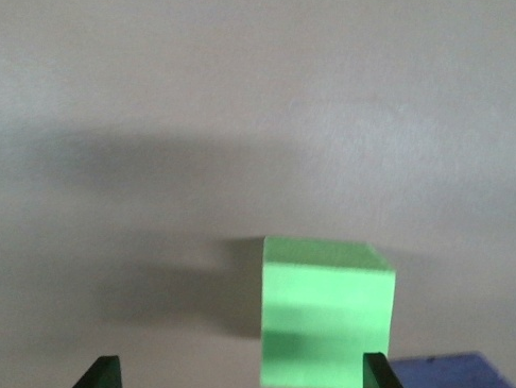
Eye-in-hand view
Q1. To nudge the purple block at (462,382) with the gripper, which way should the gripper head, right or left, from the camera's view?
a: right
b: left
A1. a: right

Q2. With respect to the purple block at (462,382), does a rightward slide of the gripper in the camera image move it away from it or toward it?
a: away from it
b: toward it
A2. b: toward it

